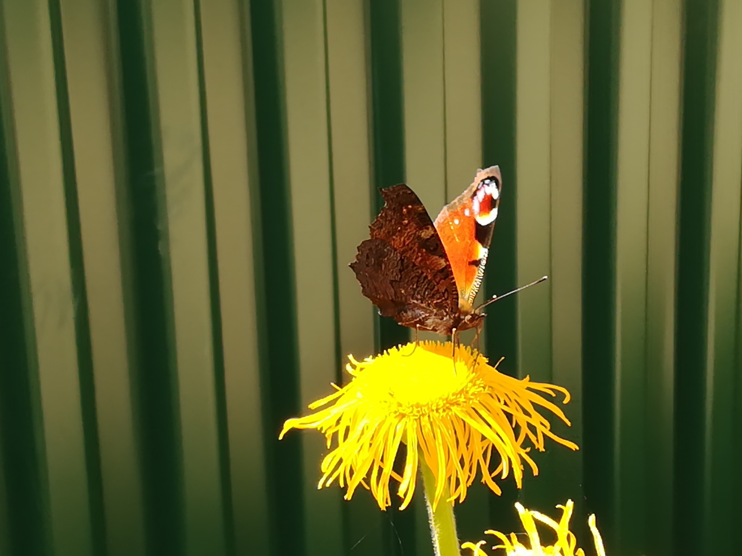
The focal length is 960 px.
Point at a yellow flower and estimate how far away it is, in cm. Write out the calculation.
Position in the image: (430, 422)
Edge pixels: (281, 433), (562, 413)
Size in the image = sqrt((562 - 281)^2 + (433 - 413)^2) = 282 px
True size: about 6.2 cm
Depth = focal length * true size / size in the image = 960 * 6.2 / 282 = 21.1 cm
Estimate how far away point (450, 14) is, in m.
0.302
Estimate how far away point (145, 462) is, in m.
0.304
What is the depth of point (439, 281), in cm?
22.3
